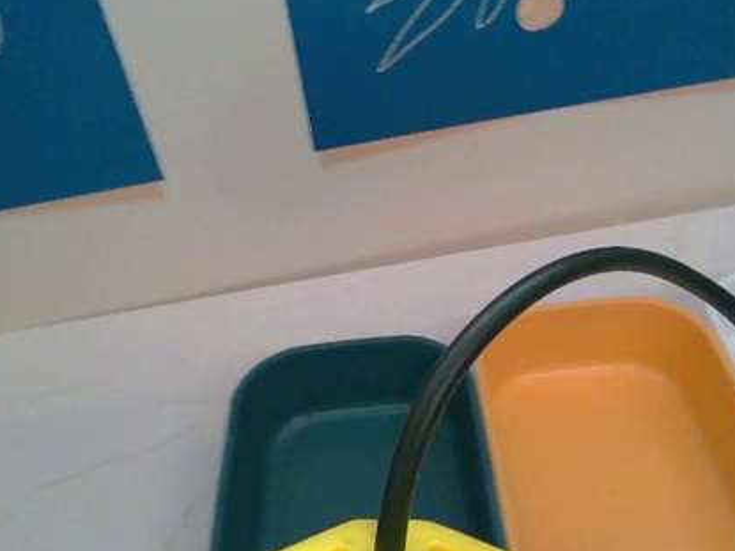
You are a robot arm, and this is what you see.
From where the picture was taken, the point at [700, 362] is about 471 millimeters away.
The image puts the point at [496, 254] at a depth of 650 millimeters.
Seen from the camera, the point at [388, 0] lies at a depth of 509 millimeters.
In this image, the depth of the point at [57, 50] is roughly 496 millimeters.
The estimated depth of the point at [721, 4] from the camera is 549 millimeters.
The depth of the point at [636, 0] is 536 millimeters.
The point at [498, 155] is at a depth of 607 millimeters.
